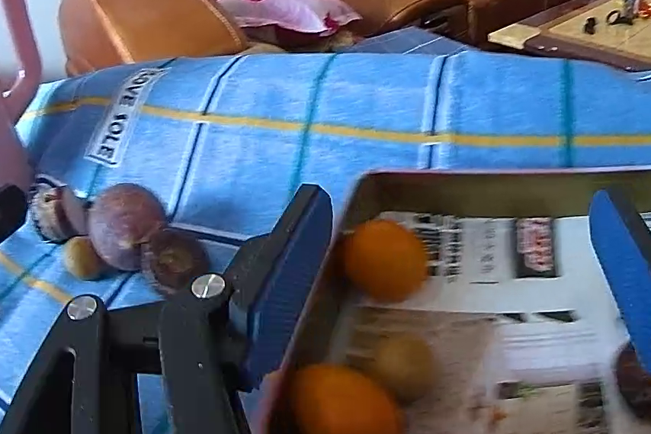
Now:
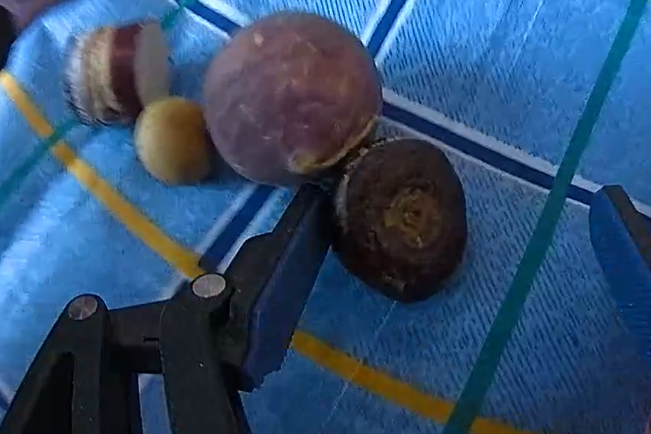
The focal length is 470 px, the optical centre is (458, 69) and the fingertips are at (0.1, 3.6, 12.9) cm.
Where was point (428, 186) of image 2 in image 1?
[180, 245]
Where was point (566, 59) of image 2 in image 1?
[269, 183]
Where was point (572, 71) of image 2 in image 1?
[274, 188]
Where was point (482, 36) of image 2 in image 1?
[226, 183]
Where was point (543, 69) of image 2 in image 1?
[259, 191]
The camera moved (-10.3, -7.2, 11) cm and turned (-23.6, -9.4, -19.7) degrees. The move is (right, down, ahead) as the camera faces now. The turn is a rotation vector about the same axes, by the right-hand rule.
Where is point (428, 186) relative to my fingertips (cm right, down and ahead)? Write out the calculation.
Same point in image 1: (180, 245)
Lens distortion: too large to triangulate
Estimated depth ≈ 11.4 cm
Right of the camera = (x − centre x) × depth / focal length = (428 − 458) × 11.4 / 470 = -0.7 cm
Down from the camera = (y − centre y) × depth / focal length = (186 − 69) × 11.4 / 470 = 2.8 cm
From the fingertips = (right, down, depth) − fingertips = (-0.7, 2.8, 11.4) − (0.1, 3.6, 12.9) = (-0.8, -0.8, -1.5) cm
Is that point where the fingertips would close? maybe
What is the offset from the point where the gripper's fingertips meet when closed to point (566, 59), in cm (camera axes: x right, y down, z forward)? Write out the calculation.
Same point in image 1: (269, 183)
Lens distortion: too large to triangulate
Estimated depth ≈ 16.1 cm
Right of the camera = (x − centre x) × depth / focal length = (566 − 458) × 16.1 / 470 = 3.7 cm
Down from the camera = (y − centre y) × depth / focal length = (59 − 69) × 16.1 / 470 = -0.3 cm
From the fingertips = (right, down, depth) − fingertips = (3.7, -0.3, 16.1) − (0.1, 3.6, 12.9) = (3.6, -3.9, 3.2) cm
Is that point where the fingertips would close? no
